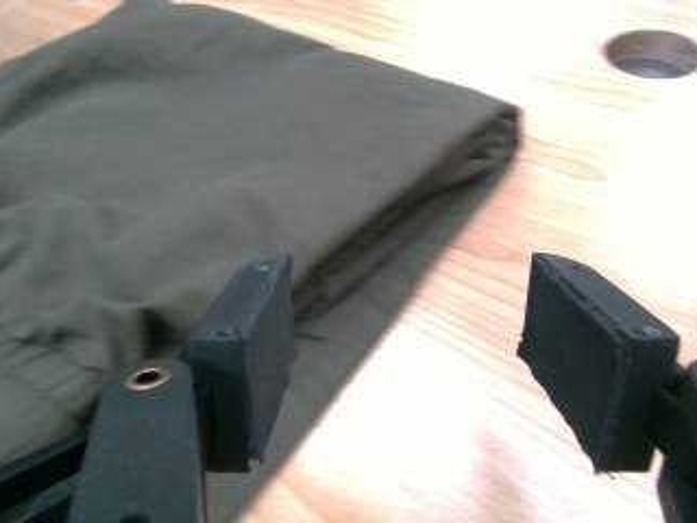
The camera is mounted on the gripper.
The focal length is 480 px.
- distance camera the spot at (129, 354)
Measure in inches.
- 6.6 inches
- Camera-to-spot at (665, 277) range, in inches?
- 6.4 inches
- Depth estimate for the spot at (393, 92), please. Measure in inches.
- 8.9 inches
